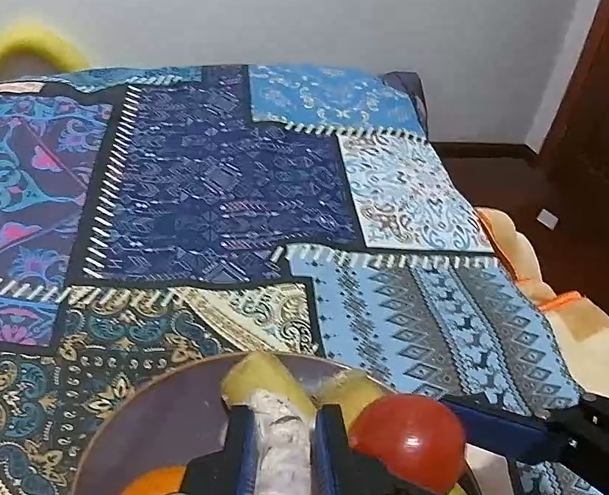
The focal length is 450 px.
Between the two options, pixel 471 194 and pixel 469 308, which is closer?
pixel 469 308

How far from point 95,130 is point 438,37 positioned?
1.383 metres

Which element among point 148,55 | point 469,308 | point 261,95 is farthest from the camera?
point 148,55

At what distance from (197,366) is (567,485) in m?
0.231

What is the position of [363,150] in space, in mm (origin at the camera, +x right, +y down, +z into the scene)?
(56, -93, 425)

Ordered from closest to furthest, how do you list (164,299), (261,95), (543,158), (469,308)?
(164,299), (469,308), (261,95), (543,158)

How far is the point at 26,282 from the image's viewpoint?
255 millimetres

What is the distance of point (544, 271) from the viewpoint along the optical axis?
4.644 ft

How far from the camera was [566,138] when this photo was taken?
181.1 cm

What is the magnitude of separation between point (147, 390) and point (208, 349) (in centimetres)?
5.6

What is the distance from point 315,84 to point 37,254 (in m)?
0.329

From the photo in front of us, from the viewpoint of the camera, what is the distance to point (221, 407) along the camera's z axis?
0.217 meters

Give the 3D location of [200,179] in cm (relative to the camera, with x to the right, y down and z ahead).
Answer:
(-8.6, -5.7, 36.6)

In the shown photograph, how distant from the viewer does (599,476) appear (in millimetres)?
122

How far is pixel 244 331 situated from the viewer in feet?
0.894

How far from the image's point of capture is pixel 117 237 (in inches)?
12.03

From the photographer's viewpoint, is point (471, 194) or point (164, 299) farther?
point (471, 194)

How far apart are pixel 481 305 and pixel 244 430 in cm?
26.0

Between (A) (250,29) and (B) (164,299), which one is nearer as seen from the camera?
(B) (164,299)

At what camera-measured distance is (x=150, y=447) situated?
0.187m

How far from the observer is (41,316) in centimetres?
24.2

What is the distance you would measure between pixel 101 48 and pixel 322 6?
0.620m

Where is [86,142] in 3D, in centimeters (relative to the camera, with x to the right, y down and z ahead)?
(-18.9, -9.7, 35.8)
